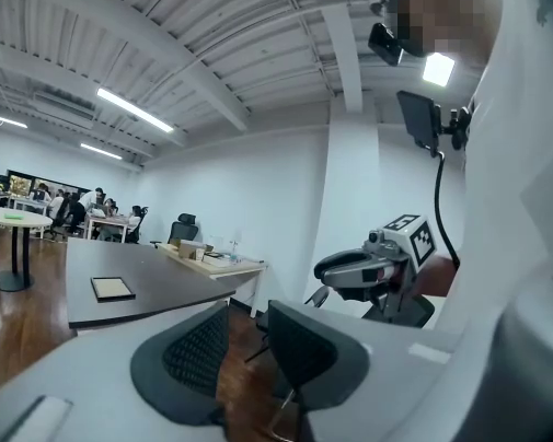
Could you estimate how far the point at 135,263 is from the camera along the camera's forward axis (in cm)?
75.5

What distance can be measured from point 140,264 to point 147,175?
3827mm

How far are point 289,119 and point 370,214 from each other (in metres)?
1.504

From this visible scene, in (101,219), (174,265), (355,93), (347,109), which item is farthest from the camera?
(101,219)

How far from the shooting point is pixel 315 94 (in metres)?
1.723

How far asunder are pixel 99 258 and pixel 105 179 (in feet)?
15.800

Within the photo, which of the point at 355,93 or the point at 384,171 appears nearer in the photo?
the point at 355,93

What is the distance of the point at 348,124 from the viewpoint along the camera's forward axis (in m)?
1.519

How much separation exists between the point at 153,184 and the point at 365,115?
4069 mm

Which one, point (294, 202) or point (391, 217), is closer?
point (391, 217)

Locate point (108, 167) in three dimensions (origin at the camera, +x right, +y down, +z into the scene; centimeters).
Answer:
(-468.9, -159.0, 320.5)

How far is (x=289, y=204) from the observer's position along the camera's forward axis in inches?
73.23

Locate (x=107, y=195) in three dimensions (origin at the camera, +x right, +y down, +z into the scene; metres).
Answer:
(-4.748, -0.790, 3.285)

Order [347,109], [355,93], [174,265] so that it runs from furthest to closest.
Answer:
1. [347,109]
2. [355,93]
3. [174,265]

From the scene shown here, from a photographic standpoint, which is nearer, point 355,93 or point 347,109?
point 355,93

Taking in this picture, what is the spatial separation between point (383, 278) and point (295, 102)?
233.2cm

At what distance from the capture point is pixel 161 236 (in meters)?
2.753

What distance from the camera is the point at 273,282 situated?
1804 millimetres

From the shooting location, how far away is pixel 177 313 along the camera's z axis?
0.486m

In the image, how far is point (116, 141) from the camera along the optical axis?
248.0 cm

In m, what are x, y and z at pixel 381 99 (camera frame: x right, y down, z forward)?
(1.242, -1.385, 1.535)

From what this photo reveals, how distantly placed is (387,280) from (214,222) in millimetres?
2285

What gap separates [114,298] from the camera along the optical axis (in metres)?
0.378
